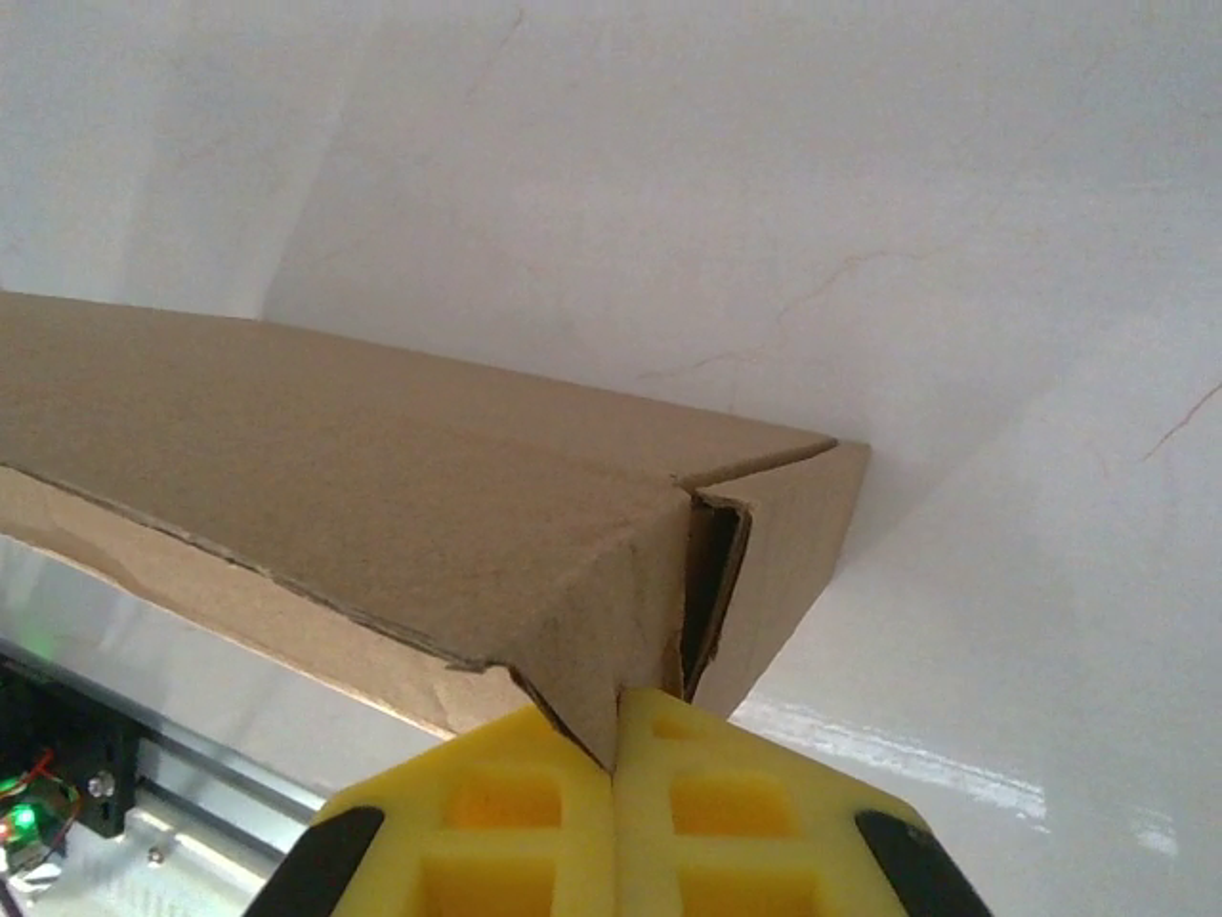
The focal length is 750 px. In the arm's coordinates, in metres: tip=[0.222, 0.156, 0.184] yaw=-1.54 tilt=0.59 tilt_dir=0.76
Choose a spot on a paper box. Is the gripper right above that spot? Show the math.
Paper box: pixel (363, 488)
Going straight down, the gripper lands at: (679, 672)
Gap right in the image ≈ -0.034 m
Gap up in the image ≈ 0.029 m
Image right, in the arm's axes = (cos(yaw), sin(yaw)) = (cos(-1.54), sin(-1.54)) = (0.031, -1.000)
Image up, in the arm's axes = (-sin(yaw), cos(yaw)) = (1.000, 0.031)
Move = gap right × image right + gap up × image up = -0.034 × (0.031, -1.000) + 0.029 × (1.000, 0.031) = (0.028, 0.035) m
New position = tip + move = (0.222, 0.156) + (0.028, 0.035) = (0.250, 0.191) m
Length of the move = √(0.028² + 0.035²) = 0.045 m
Lined up (within 0.02 m)? 0.045 ≥ 0.02, so no
